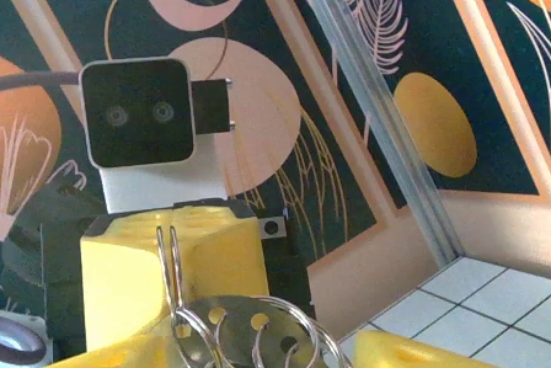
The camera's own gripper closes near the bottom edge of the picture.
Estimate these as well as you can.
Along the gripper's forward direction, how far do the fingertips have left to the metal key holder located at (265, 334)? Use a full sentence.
Moving straight along its axis, the tool tip reaches the level of the metal key holder located at (265, 334) after 0.016 meters.
